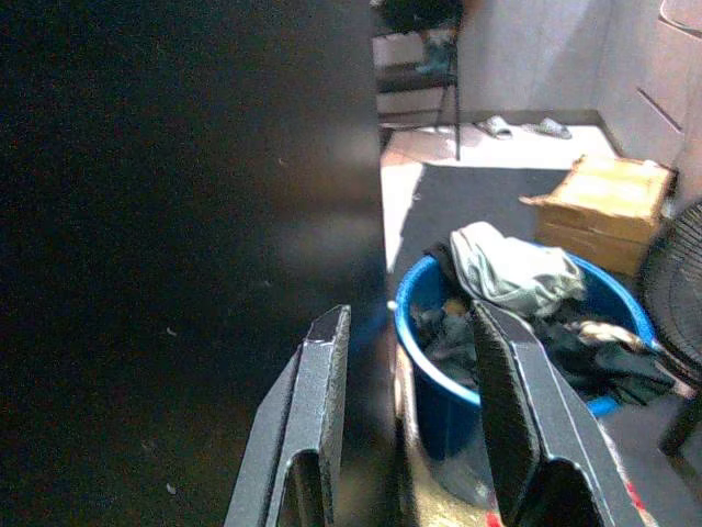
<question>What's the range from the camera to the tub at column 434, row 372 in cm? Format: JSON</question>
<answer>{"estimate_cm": 49.2}</answer>
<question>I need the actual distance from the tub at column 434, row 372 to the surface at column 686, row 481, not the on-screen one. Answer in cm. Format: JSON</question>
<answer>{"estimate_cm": 66.2}</answer>
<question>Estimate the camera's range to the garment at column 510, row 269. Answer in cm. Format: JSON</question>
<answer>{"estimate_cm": 59.7}</answer>
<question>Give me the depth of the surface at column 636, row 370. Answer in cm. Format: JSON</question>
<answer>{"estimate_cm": 43.8}</answer>
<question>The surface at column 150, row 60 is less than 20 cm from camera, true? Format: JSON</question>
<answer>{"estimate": true}</answer>
